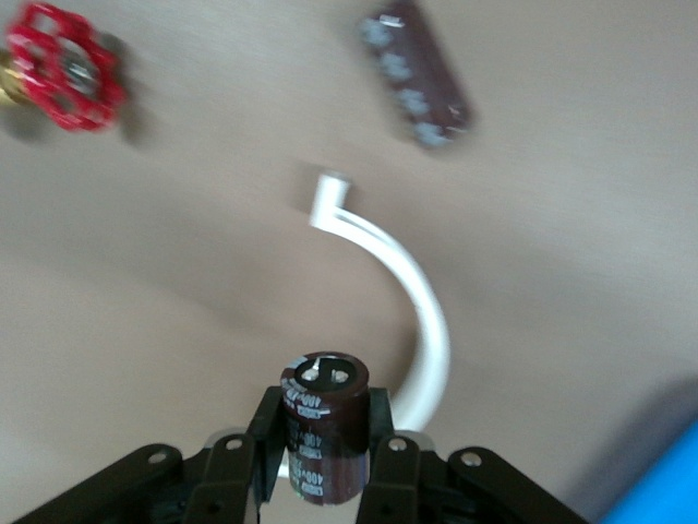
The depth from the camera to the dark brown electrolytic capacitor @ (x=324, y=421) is 13.2 cm.
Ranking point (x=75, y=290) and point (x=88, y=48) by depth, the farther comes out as point (x=75, y=290).
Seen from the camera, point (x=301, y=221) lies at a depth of 23.0 cm.
